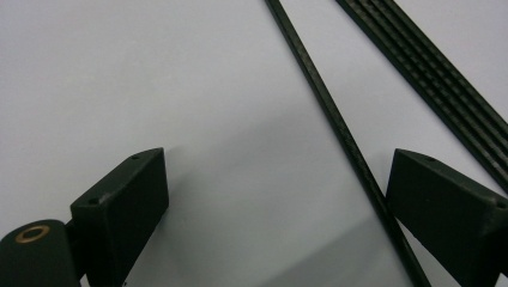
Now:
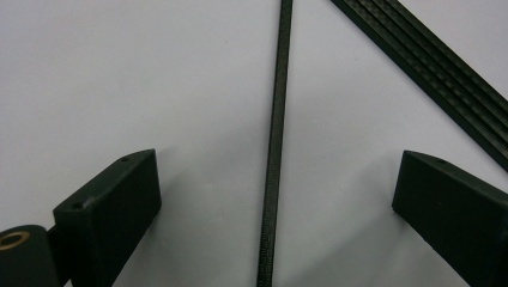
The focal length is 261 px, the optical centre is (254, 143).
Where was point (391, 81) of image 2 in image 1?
out of view
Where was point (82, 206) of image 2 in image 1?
on the gripper
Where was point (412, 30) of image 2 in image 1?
moved
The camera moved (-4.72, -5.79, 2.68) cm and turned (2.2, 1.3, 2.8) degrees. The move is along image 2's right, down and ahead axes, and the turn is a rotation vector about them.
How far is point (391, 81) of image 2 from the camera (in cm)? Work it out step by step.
In image 1: out of view, so can't triangulate
Depth by eye ≈ 11.9 cm
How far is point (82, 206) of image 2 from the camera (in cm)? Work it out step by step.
In image 1: it moves with the camera, so can't triangulate
Depth by eye ≈ 5.7 cm
